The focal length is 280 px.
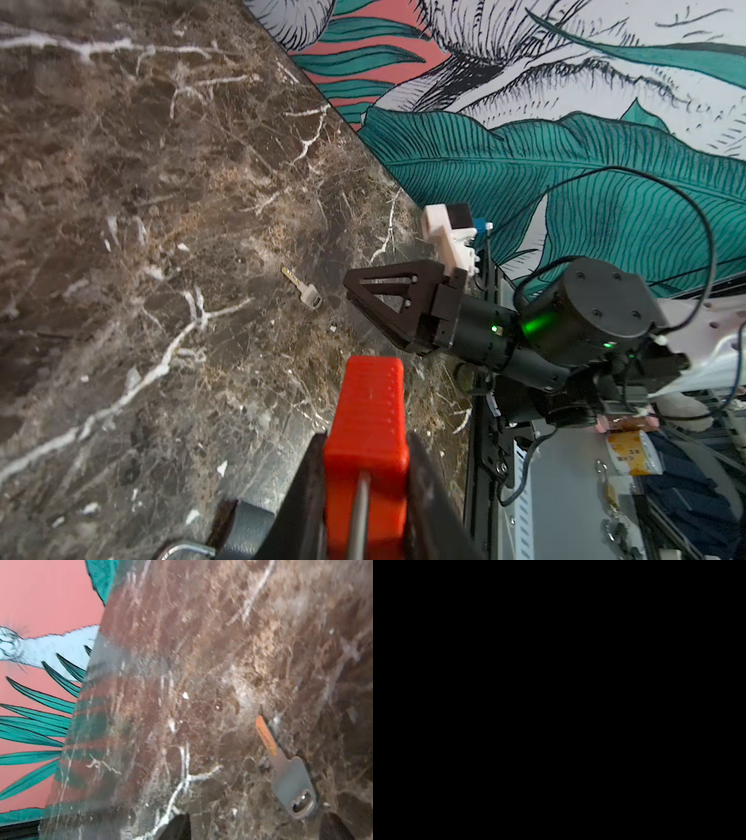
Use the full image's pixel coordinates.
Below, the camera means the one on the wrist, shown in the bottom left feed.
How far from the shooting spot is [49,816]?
75.9 centimetres

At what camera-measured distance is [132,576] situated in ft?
1.29

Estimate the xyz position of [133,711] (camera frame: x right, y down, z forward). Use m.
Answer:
(-0.054, 0.010, 0.340)

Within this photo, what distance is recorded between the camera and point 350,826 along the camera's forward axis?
0.343ft

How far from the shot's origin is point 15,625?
0.55 metres

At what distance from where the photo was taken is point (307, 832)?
4.83 inches

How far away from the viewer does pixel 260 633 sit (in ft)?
0.52

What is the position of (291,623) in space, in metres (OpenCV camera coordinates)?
(0.056, -0.038, 0.137)

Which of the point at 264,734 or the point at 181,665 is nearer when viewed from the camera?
the point at 264,734

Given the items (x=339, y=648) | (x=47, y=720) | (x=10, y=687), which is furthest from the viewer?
(x=47, y=720)

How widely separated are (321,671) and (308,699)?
14 millimetres

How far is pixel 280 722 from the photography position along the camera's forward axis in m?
0.14

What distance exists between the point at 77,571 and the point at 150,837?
0.42 metres

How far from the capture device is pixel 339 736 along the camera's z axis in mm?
110

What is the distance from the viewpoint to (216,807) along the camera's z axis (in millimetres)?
187

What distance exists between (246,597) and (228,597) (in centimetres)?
2.0

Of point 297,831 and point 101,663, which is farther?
point 101,663

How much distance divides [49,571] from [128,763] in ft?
1.12

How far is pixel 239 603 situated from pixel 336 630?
0.260 ft

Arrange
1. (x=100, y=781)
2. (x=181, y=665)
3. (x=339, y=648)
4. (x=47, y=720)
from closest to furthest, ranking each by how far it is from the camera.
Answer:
(x=339, y=648) → (x=181, y=665) → (x=100, y=781) → (x=47, y=720)

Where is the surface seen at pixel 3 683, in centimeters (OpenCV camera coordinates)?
(-32.6, -3.5, 61.4)

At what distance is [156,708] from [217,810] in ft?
0.41

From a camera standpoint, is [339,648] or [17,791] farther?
[17,791]
